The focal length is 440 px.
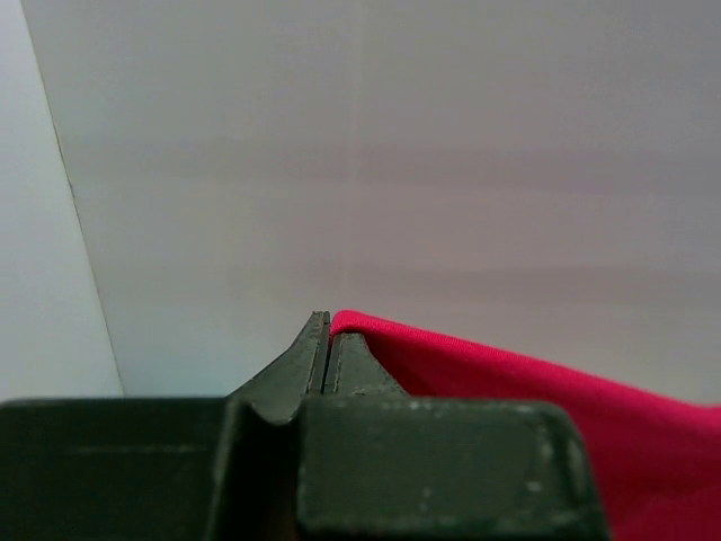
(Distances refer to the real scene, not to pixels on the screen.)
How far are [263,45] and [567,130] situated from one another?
409 mm

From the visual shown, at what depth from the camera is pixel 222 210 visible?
0.62 m

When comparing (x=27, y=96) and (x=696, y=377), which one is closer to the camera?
(x=27, y=96)

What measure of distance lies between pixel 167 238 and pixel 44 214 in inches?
5.92

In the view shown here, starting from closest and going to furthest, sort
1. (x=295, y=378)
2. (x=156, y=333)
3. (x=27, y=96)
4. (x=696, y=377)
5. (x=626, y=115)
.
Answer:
1. (x=295, y=378)
2. (x=27, y=96)
3. (x=626, y=115)
4. (x=156, y=333)
5. (x=696, y=377)

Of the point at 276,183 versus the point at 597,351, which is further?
the point at 597,351

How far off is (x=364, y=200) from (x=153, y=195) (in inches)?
11.45

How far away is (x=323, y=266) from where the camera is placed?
67.0cm

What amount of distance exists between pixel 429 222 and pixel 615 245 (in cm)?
29.6

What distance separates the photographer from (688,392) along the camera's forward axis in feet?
2.71

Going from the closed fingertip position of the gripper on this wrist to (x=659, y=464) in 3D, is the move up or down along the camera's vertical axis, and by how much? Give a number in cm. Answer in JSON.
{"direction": "down", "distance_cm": 5.3}

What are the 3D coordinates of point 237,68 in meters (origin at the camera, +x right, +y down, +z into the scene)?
(-0.140, -0.252, 0.537)

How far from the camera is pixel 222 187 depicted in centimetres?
60.6

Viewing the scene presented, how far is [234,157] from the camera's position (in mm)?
587

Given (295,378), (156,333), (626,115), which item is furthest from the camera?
(156,333)

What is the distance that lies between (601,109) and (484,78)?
0.543ft

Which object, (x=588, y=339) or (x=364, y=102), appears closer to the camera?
(x=364, y=102)

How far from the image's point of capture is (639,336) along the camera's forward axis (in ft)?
2.49

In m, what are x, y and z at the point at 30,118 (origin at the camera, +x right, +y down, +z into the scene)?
(-0.372, -0.181, 0.507)

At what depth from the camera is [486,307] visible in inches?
28.23

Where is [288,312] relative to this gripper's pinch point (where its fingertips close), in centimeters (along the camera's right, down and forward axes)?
(-9.5, 4.4, 55.6)

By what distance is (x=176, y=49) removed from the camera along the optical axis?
1.715 ft

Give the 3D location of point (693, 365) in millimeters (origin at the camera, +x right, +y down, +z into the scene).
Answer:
(622, 166, 797)

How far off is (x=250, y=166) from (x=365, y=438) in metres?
0.60

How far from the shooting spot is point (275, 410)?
0.232ft

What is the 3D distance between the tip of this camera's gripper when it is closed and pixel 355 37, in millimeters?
484

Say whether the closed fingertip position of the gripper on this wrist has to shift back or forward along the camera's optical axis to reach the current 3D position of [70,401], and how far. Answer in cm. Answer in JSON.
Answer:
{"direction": "back", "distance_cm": 11.4}
